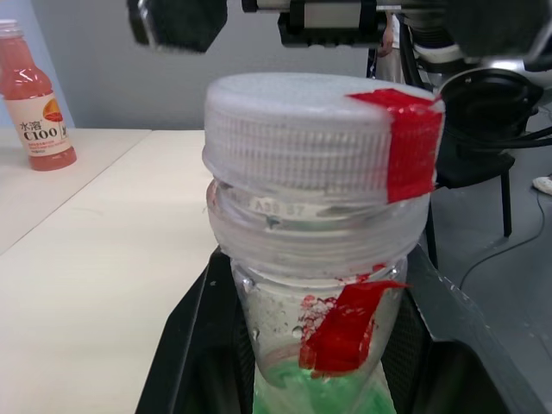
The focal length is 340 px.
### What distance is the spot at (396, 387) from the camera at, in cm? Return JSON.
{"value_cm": 6.7}

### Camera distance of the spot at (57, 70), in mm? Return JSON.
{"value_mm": 697}

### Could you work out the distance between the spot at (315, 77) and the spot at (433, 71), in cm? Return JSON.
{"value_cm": 22.7}

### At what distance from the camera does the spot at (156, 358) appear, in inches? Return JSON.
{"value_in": 2.3}

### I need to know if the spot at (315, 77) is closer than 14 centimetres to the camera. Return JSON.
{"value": true}

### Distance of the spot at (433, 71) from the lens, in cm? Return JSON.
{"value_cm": 25.4}

